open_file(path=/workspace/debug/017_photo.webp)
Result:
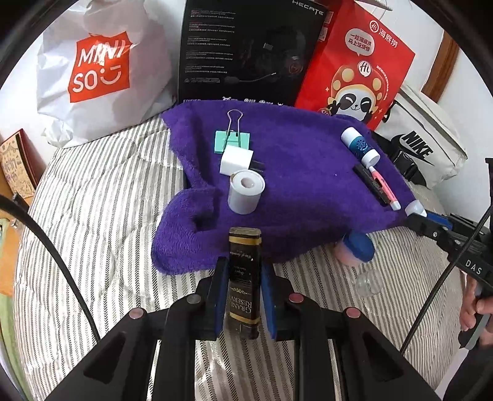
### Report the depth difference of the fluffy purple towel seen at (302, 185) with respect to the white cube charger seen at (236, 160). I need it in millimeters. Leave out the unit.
34

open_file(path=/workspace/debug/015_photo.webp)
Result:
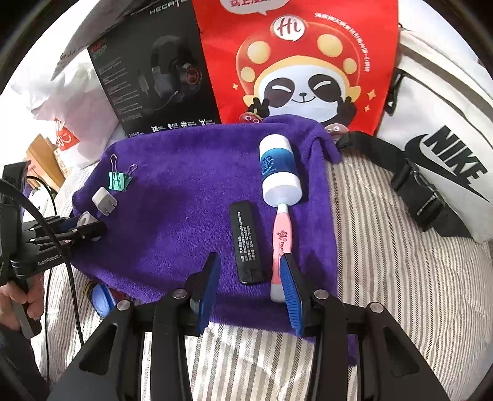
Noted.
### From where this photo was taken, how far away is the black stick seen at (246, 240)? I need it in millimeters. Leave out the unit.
158

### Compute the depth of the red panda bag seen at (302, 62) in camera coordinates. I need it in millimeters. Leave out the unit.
156

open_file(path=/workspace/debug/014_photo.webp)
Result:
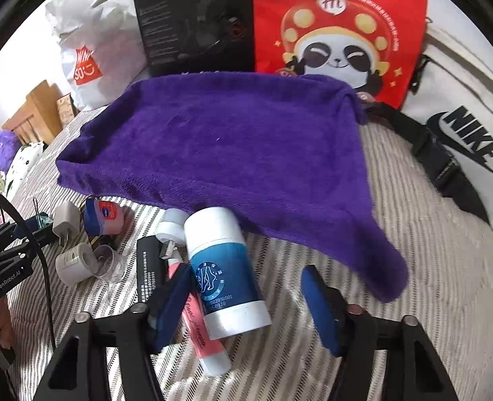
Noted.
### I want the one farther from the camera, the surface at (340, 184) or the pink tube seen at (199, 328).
surface at (340, 184)

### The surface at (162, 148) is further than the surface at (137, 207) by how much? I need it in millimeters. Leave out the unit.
40

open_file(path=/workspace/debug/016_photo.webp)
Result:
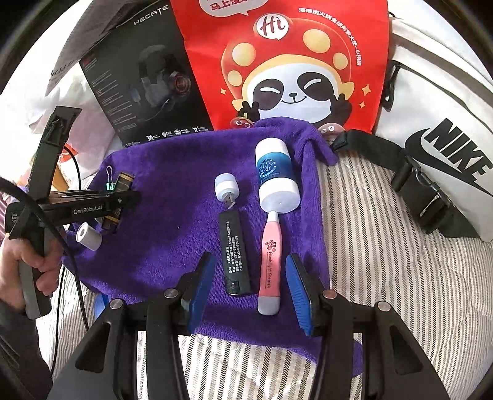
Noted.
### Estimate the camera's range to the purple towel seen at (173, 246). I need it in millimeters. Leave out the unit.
177

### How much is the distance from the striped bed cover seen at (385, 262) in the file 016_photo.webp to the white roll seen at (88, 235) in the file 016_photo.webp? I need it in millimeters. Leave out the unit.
335

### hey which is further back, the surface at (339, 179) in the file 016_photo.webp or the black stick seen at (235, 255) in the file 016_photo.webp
surface at (339, 179) in the file 016_photo.webp

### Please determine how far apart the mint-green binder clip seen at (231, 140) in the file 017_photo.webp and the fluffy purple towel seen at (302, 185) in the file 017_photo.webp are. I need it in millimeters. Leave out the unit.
98

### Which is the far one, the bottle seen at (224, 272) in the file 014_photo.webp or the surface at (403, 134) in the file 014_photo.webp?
surface at (403, 134) in the file 014_photo.webp

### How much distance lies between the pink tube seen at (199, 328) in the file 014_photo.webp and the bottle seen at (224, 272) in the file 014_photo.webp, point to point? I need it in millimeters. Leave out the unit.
42

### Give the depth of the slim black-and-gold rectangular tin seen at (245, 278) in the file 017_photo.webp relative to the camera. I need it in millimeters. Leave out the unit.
109

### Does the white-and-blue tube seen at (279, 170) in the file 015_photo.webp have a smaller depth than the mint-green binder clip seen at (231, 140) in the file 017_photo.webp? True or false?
True.

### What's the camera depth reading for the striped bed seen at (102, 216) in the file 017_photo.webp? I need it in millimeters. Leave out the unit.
152

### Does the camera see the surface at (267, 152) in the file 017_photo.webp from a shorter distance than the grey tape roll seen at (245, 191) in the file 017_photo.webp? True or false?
False.

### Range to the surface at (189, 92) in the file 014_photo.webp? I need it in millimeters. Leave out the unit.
273

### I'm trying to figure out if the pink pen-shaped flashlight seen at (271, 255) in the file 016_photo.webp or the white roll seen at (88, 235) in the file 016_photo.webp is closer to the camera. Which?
pink pen-shaped flashlight

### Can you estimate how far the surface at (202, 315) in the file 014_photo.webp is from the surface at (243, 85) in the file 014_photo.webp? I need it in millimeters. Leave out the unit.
270

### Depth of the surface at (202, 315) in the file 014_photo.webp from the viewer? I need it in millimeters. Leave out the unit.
106

